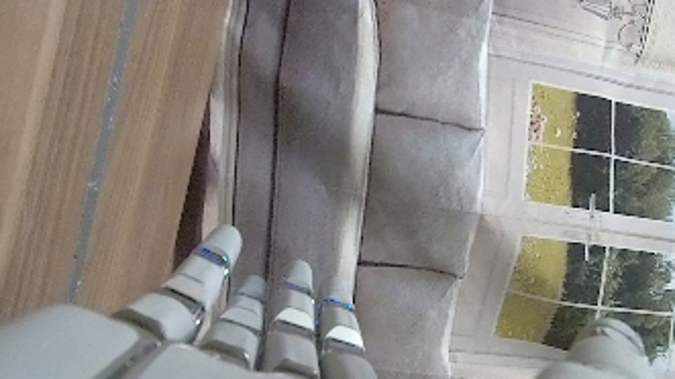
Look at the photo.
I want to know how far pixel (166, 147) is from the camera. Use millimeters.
459 millimeters.
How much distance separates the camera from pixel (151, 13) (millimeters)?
361 millimeters.
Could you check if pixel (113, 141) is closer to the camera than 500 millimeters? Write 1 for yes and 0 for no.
1
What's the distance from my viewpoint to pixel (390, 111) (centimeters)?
57.6 centimeters.
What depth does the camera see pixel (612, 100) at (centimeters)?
62.1 centimeters.
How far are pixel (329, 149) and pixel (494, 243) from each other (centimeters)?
24.1 centimeters.
